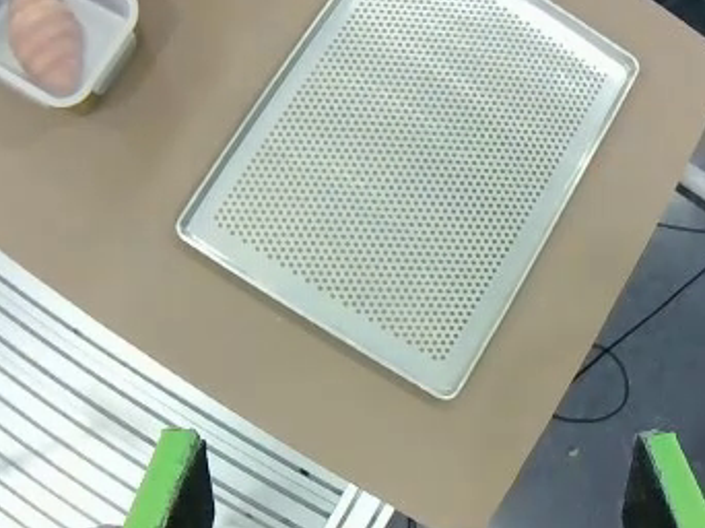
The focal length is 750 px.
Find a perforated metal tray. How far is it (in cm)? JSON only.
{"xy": [390, 188], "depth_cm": 71.4}
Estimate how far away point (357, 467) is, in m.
0.68
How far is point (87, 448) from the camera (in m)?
0.77
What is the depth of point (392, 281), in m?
0.70
